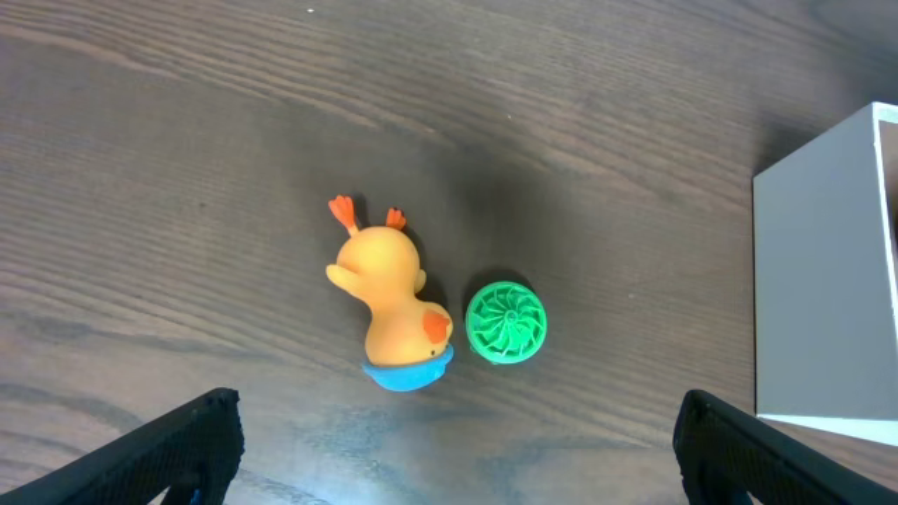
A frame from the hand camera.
Depth of the orange rubber duck from the viewer?
[A] 22.8 inches
[B] 10.6 inches

[B] 10.6 inches

Is the pointing axis of your fingers within 2 inches of the green ball?
[A] No
[B] Yes

[A] No

State whether the orange rubber duck appears left or right of the gripper.
[A] left
[B] right

[A] left

